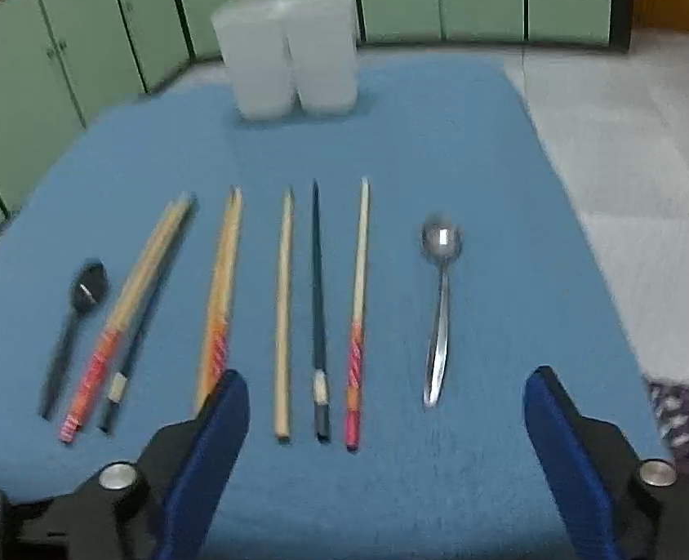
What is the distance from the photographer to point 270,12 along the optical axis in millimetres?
466

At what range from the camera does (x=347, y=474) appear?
0.240 m

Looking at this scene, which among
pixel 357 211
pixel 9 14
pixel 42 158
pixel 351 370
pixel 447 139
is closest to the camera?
pixel 351 370

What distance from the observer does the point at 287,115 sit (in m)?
0.547

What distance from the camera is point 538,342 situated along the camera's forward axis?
278 mm

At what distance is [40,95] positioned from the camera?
59.33 inches

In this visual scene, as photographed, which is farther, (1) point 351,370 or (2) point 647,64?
(2) point 647,64

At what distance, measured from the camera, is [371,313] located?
316mm

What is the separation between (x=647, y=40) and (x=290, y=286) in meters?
2.532

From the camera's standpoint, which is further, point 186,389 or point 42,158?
point 42,158

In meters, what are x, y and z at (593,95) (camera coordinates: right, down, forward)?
(0.893, -0.660, 1.559)

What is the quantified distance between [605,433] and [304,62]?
0.504 m

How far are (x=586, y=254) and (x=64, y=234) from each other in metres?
0.468

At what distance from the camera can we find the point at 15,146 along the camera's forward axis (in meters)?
1.452

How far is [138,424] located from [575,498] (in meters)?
0.264

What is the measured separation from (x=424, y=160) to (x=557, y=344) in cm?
22.3

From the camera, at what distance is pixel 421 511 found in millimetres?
220

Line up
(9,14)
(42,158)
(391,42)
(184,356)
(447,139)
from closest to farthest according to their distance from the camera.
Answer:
(184,356)
(447,139)
(9,14)
(42,158)
(391,42)

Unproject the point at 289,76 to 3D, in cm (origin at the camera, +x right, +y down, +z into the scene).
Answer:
(-6.5, -22.7, 52.8)

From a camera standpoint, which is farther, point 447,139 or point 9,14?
point 9,14

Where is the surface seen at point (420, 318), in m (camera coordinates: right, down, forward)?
(0.047, 0.024, 0.306)

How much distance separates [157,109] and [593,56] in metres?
1.935

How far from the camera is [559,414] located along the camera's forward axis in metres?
0.093
